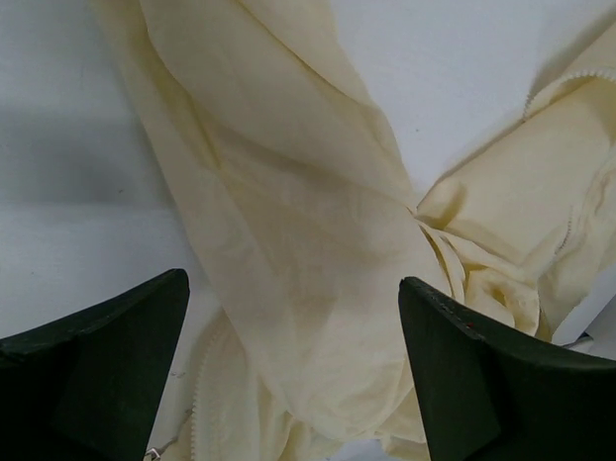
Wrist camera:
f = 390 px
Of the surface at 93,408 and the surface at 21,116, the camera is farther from the surface at 21,116.
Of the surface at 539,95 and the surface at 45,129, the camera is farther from the surface at 539,95.
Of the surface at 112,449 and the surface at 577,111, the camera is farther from the surface at 577,111.
